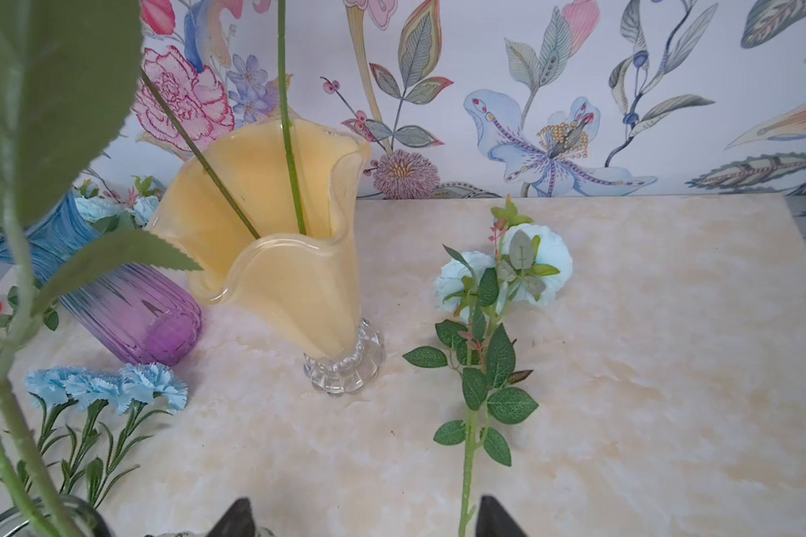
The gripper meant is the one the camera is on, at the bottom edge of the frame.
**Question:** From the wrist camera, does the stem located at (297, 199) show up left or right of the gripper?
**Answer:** Left.

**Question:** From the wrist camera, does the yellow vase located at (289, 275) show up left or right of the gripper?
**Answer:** Left.

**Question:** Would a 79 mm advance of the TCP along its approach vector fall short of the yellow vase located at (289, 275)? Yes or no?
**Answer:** Yes.

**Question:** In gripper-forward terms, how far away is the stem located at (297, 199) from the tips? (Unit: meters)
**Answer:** 0.234 m.

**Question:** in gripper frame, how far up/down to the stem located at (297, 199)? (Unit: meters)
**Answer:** 0.035 m up.

